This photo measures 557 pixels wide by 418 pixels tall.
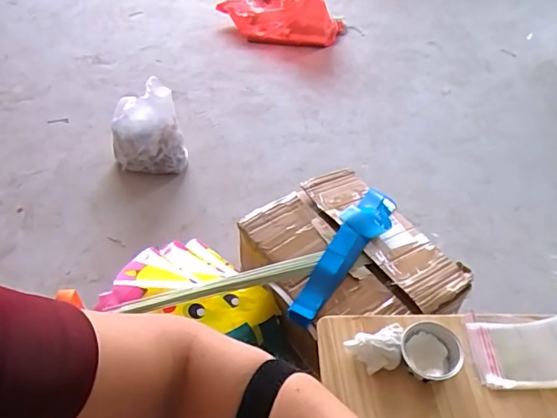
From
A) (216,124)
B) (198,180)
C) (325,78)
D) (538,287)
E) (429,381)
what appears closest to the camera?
(429,381)

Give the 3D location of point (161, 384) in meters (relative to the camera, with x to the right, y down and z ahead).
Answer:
(-0.070, 0.105, 0.293)

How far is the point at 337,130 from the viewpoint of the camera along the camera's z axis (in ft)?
6.299

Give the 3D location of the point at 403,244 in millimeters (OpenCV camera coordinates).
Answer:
(278, 79, 1084)

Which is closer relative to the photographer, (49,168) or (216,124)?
(49,168)

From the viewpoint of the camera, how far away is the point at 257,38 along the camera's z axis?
2.400m

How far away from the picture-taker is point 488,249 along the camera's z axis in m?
1.525

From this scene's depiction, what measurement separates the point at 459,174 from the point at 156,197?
3.519 ft

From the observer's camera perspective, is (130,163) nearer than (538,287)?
No

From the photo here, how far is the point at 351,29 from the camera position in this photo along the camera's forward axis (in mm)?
2645

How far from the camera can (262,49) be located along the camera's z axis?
92.63 inches

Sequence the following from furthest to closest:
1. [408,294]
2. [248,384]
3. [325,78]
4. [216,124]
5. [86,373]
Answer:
[325,78], [216,124], [408,294], [248,384], [86,373]

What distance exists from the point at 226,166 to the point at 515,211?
1.015 meters

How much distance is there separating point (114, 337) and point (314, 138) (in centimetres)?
167.1

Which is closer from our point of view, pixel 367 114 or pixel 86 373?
pixel 86 373

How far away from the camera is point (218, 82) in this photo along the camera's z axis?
2.174 meters

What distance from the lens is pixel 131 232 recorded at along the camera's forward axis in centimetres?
153.4

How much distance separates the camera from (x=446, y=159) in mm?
1809

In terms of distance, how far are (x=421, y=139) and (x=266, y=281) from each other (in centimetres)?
112.3

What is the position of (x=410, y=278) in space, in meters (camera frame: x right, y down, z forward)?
(0.274, 0.144, 1.009)

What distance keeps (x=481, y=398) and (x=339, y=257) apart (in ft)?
1.374

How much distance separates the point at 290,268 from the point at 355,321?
0.283m

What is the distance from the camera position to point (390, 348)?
0.667 m
